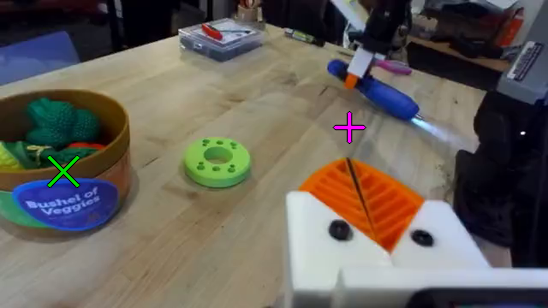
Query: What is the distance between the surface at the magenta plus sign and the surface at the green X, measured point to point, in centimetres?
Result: The distance of the surface at the magenta plus sign from the surface at the green X is about 44.5 cm.
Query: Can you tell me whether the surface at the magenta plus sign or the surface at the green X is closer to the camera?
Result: In the comparison between the surface at the magenta plus sign and the surface at the green X, the closer to the camera is the surface at the green X.
